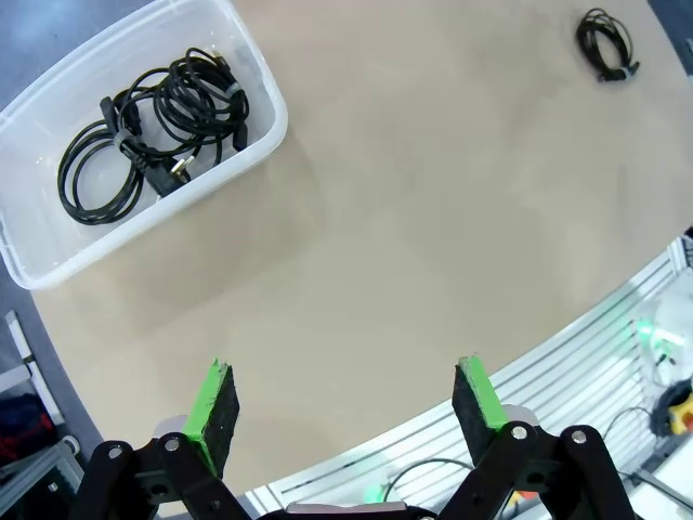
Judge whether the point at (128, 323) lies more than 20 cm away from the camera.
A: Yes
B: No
A
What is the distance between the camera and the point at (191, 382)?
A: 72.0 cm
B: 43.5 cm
B
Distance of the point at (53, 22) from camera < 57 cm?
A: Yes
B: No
B
